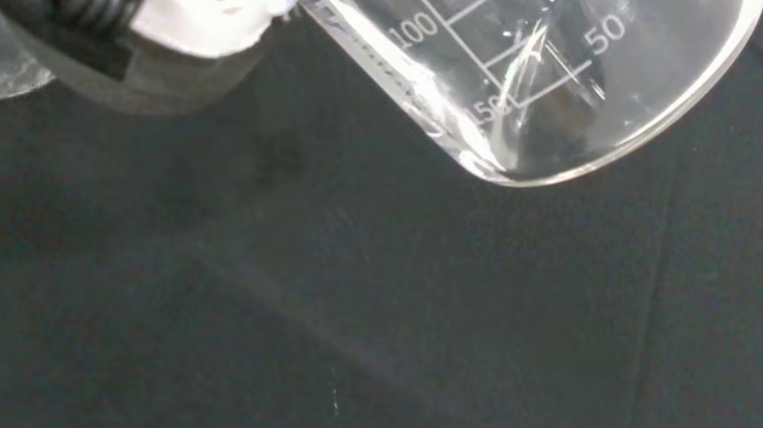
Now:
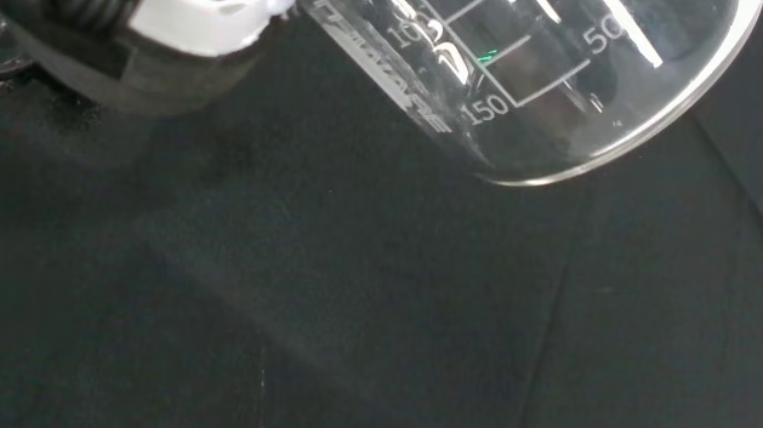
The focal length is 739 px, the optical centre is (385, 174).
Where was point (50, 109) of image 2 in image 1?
[79, 127]
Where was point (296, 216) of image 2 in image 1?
[355, 220]
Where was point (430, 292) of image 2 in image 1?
[512, 292]
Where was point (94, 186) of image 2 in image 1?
[133, 204]
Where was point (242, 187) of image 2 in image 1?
[293, 193]
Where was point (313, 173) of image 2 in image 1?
[369, 173]
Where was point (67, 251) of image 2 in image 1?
[110, 275]
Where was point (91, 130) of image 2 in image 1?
[125, 145]
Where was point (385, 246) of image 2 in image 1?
[456, 245]
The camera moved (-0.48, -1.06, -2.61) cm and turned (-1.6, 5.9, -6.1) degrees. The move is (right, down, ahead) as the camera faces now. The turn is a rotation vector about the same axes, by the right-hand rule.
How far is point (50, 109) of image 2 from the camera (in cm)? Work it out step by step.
Match in image 1: (79, 127)
Lens distortion: small
Without the rotation = (79, 127) rotated by (1.6, -5.9, 6.1) degrees = (-7, 65)
Shift in x = -7 - 50 = -57 px
Pixels from centre = -7 - 385 = -392 px
Depth = (focal length * move right - pixels from centre * move ahead) / shift = (739 * (-0.48) - (-392) * (-2.61)) / (-57) = (-354.72 - 1023.12) / (-57) = -1377.84 / (-57) = 24.2 cm
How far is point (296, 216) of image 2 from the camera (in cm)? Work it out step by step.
Match in image 1: (355, 220)
Lens distortion: small
Without the rotation = (355, 220) rotated by (1.6, -5.9, 6.1) degrees = (275, 192)
Shift in y = 192 - 216 = -24 px
Pixels from centre = 192 - 174 = 18 px
Depth = (focal length * move down - pixels from centre * move ahead) / shift = (739 * (-1.06) - 18 * (-2.61)) / (-24) = (-783.34 - (-46.98)) / (-24) = -736.36 / (-24) = 30.7 cm
